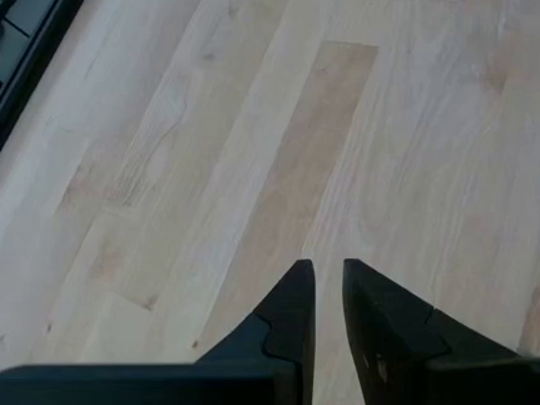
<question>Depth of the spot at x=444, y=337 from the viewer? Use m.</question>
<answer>About 0.063 m from the camera.</answer>
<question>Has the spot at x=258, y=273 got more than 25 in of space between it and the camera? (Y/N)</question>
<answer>N.</answer>
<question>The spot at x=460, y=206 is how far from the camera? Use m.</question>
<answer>Estimated at 0.252 m.</answer>
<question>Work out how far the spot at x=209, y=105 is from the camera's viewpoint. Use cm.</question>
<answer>About 35.0 cm.</answer>
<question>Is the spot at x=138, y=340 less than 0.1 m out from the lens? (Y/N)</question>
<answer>N.</answer>
